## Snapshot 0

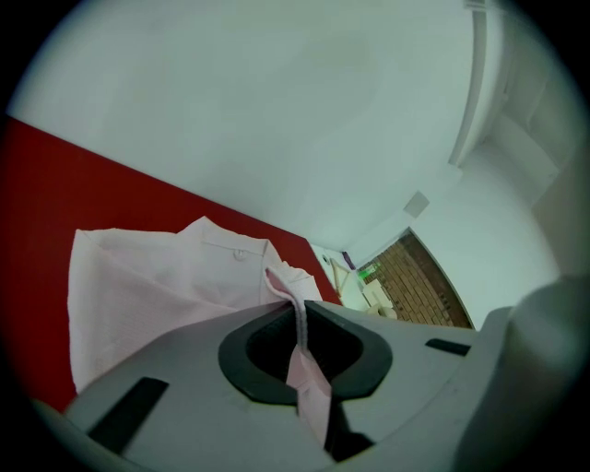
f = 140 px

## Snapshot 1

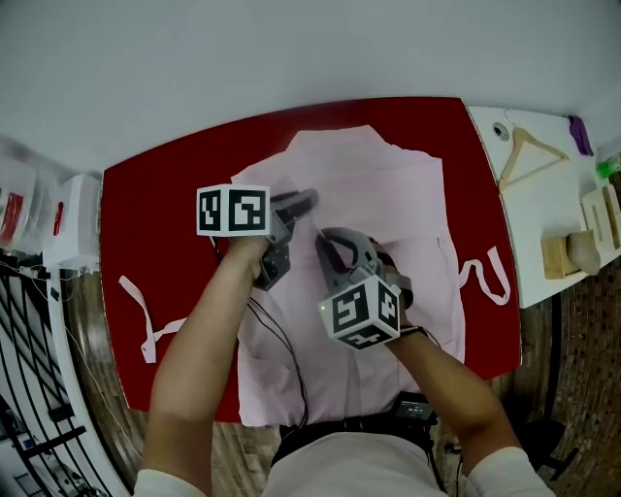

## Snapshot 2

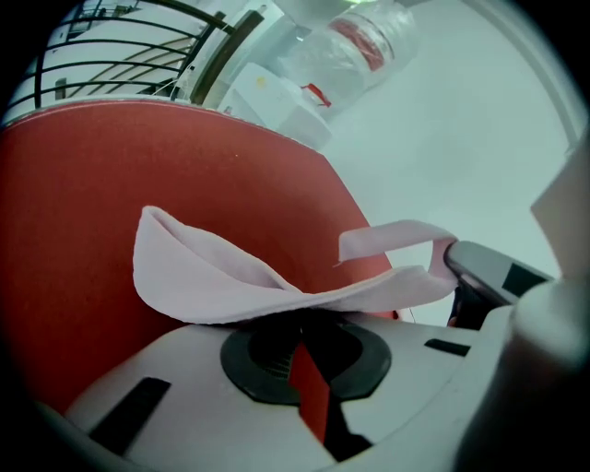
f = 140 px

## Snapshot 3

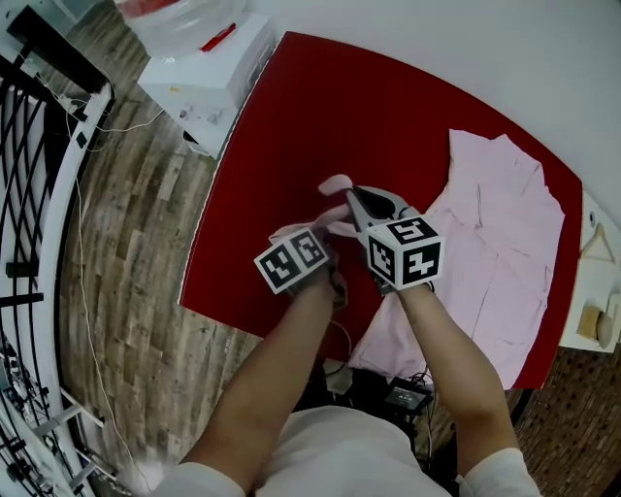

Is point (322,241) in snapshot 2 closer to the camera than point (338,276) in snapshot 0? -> yes
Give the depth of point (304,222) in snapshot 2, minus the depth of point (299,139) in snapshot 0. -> -11.4 centimetres
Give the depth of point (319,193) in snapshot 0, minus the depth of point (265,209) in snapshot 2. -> 33.6 centimetres
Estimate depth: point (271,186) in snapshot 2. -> 16.0 centimetres
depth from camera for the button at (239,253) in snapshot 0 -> 27.6 centimetres
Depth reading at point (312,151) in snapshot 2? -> 40.9 centimetres
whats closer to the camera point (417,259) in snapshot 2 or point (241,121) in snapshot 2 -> point (241,121) in snapshot 2
